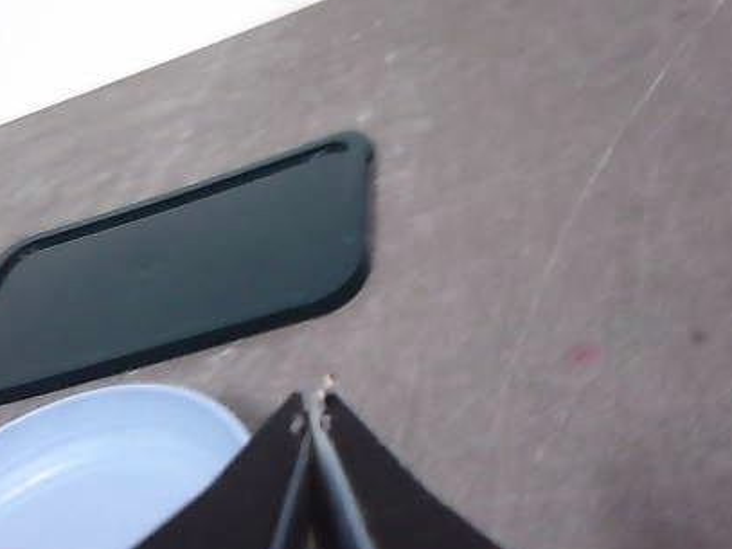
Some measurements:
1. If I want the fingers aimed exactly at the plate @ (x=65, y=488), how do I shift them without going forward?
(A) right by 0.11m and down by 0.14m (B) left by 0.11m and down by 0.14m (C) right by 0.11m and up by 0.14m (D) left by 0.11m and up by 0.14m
B
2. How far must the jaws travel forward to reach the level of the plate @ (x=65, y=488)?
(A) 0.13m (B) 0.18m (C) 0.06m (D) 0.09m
B
